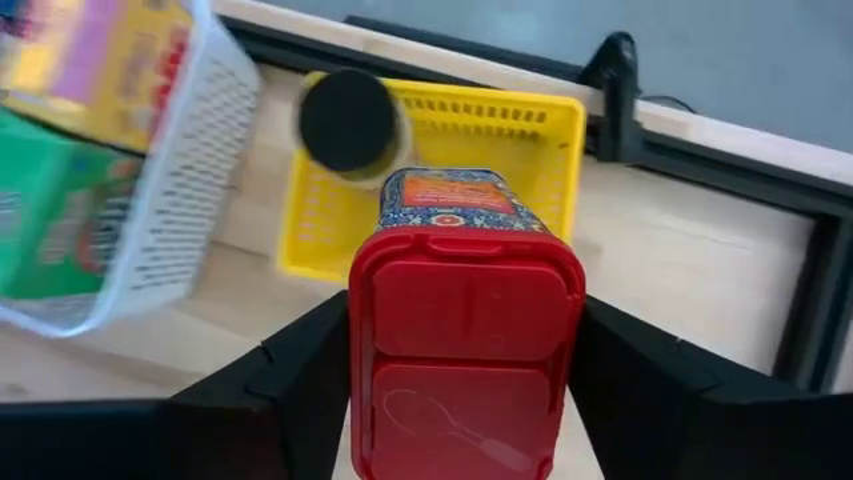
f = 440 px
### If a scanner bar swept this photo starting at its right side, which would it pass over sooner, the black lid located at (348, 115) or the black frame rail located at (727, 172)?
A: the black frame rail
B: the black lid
A

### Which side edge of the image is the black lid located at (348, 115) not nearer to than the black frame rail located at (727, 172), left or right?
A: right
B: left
A

